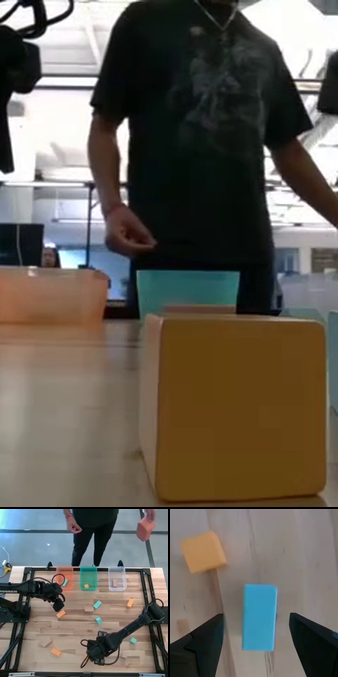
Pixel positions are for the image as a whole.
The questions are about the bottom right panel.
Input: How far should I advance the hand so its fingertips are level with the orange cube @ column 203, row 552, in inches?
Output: Approx. 1.6 in.
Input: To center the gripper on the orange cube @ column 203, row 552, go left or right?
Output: Left.
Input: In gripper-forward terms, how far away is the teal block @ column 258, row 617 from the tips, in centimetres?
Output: Around 2.5 cm to go.
